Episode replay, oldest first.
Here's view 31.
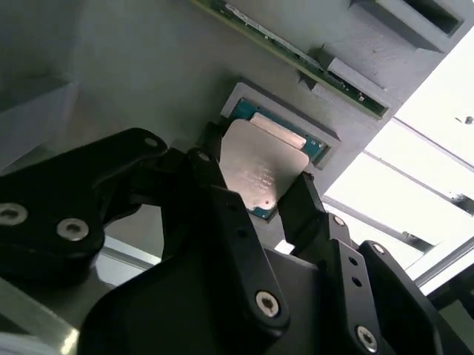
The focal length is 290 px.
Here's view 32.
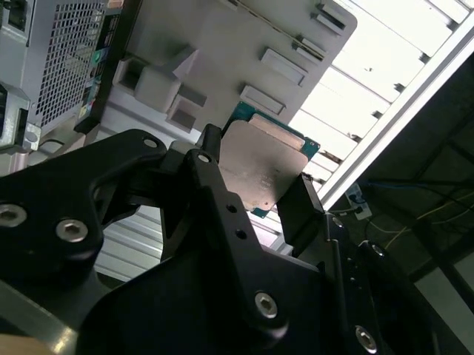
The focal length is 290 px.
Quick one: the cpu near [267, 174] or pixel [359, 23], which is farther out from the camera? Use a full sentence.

Between pixel [359, 23] and the cpu near [267, 174], the more distant from the lens is pixel [359, 23].

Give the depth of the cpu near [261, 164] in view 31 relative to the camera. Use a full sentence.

The camera is separated from the cpu near [261, 164] in view 31 by 5.6 inches.

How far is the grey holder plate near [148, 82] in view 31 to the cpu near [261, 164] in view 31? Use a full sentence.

Measured point to point, the grey holder plate near [148, 82] in view 31 and the cpu near [261, 164] in view 31 are 2.6 inches apart.

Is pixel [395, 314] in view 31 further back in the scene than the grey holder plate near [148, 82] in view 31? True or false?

false

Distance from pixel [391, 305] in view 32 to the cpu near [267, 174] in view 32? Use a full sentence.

The distance separating the cpu near [267, 174] in view 32 and pixel [391, 305] in view 32 is roughly 3.0 inches.

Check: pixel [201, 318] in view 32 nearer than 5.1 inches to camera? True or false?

true

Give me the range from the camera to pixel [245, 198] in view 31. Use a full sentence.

The estimated depth of pixel [245, 198] in view 31 from the camera is 6.0 inches.

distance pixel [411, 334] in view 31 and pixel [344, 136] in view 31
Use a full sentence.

In the real scene, pixel [411, 334] in view 31 and pixel [344, 136] in view 31 are separated by 3.7 inches, point to point.

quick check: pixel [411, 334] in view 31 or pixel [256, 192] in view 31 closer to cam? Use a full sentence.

Comparing pixel [411, 334] in view 31 and pixel [256, 192] in view 31, the smaller distance from the camera belongs to pixel [411, 334] in view 31.

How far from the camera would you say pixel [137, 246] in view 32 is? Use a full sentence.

In camera coordinates, pixel [137, 246] in view 32 has a depth of 20.5 inches.

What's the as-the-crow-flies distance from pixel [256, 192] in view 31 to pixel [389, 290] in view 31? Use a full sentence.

The vector from pixel [256, 192] in view 31 to pixel [389, 290] in view 31 has a length of 2.9 inches.

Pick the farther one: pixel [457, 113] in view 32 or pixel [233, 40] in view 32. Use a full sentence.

Of pixel [457, 113] in view 32 and pixel [233, 40] in view 32, the one farther from the camera is pixel [457, 113] in view 32.

